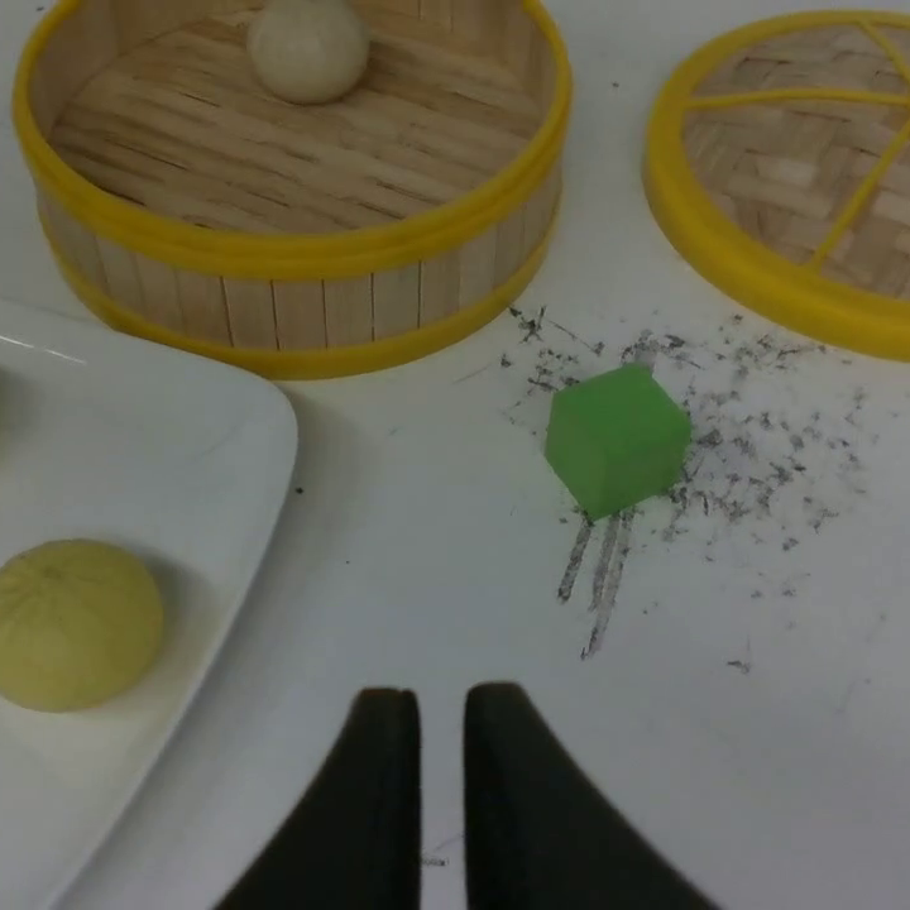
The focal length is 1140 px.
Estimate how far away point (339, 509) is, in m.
0.41
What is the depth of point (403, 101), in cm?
51.0
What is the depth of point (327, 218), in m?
0.45
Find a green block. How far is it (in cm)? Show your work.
Position in the image: (616, 431)
Endpoints: (552, 466), (684, 410)
Span in pixels = √((684 - 552)² + (466 - 410)²) = 143 px
Actual span ≈ 5.0 cm
Distance from the camera = focal length × actual span / span in pixels = 1140 × 5.0 / 143 = 39.9 cm
